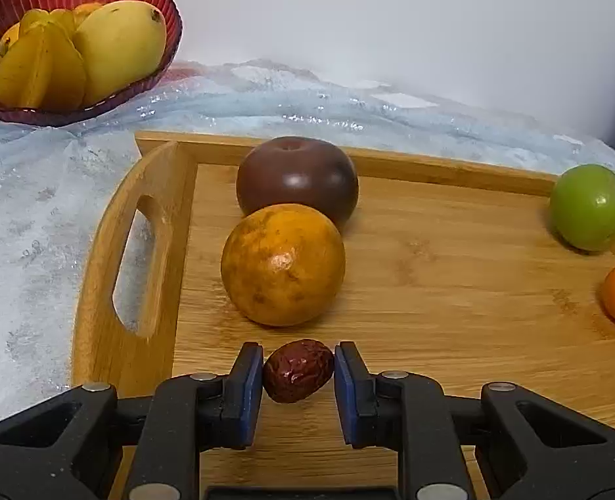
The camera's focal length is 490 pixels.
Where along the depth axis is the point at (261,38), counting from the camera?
23.9 inches.
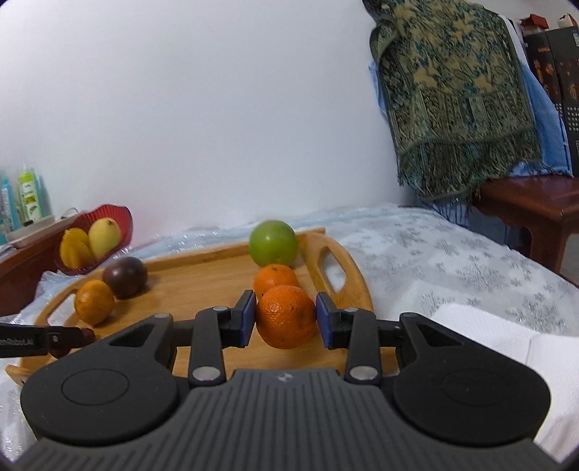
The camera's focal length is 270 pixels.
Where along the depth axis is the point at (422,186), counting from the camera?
21.8 inches.
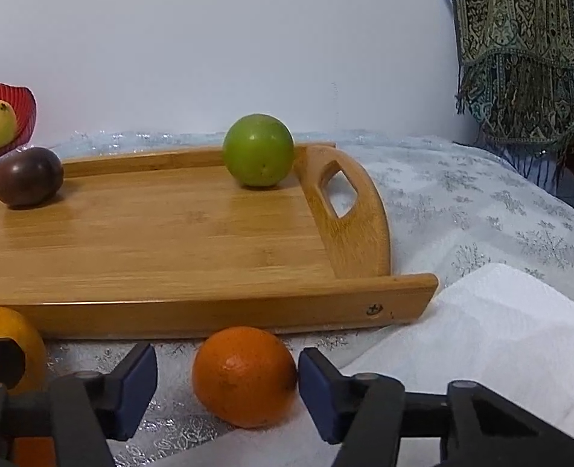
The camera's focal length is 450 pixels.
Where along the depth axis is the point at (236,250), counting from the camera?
10.7 inches.
